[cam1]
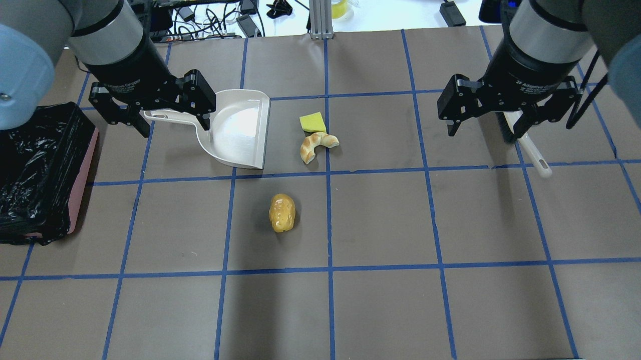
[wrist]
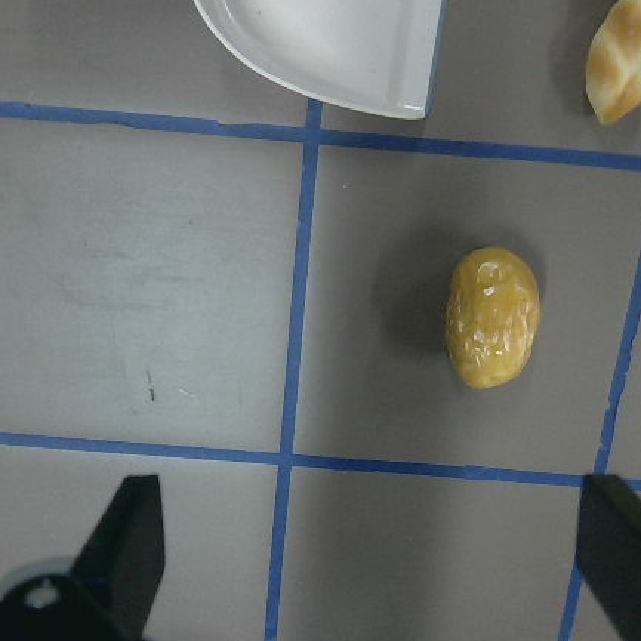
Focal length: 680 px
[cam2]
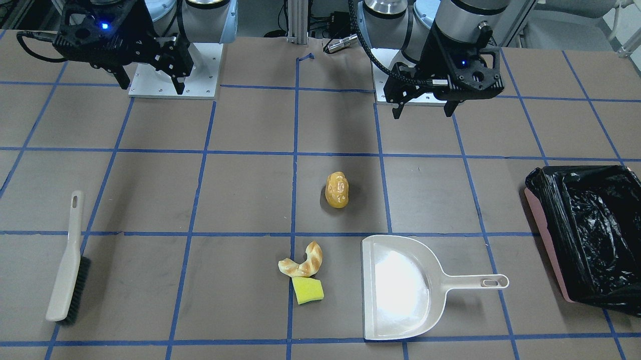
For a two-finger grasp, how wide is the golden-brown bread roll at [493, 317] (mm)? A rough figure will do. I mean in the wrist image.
The golden-brown bread roll at [493, 317] has a width of 60 mm.
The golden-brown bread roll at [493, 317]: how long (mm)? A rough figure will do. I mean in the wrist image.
The longest side of the golden-brown bread roll at [493, 317] is approximately 92 mm.
